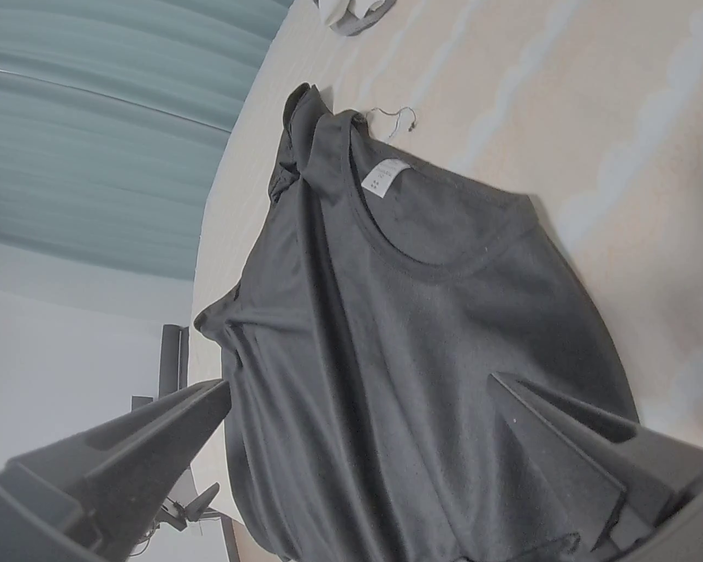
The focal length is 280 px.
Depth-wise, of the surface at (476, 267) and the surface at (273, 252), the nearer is the surface at (476, 267).
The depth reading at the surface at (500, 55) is 123 mm.
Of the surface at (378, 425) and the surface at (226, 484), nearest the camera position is the surface at (378, 425).
